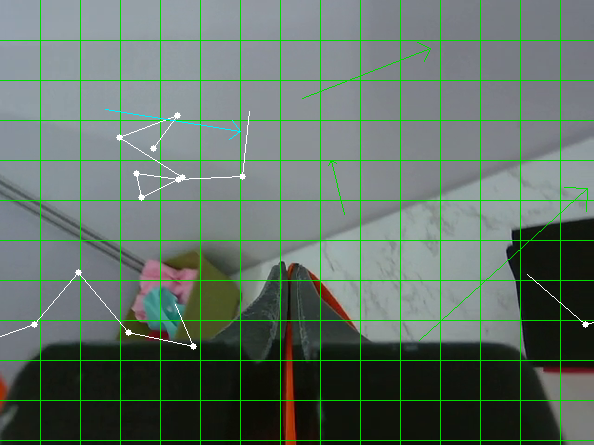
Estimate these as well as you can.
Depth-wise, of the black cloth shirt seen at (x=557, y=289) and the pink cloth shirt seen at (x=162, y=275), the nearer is the black cloth shirt.
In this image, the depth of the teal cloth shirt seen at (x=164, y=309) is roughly 89.6 centimetres.
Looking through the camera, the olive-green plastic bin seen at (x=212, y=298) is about 86.4 centimetres away.
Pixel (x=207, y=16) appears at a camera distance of 52.4 centimetres.
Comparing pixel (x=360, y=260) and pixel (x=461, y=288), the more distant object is pixel (x=360, y=260).
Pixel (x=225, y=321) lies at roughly 88.9 centimetres from the camera.
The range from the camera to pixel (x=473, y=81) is 56.3 centimetres.
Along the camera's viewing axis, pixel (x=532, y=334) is 45.6 centimetres out.
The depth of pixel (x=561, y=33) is 50.2 centimetres.
